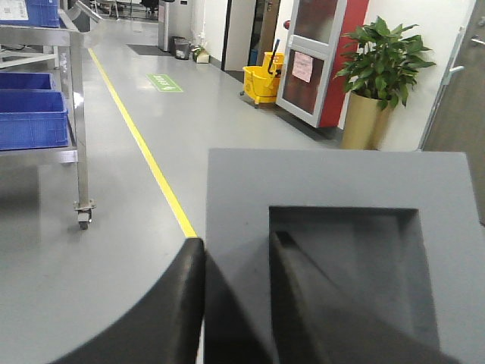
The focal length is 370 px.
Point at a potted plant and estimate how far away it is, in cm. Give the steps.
Pixel: (379, 76)
Endpoints: (336, 73), (407, 94)
Size in the image = √((407 - 336)² + (94 - 73)²) = 74 px
Actual size ≈ 50.1 cm
Depth = focal length · actual size / size in the image = 370 · 50.1 / 74 = 250.5 cm
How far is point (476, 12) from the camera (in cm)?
219.5
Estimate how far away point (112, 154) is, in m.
2.544
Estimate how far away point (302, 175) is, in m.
0.128
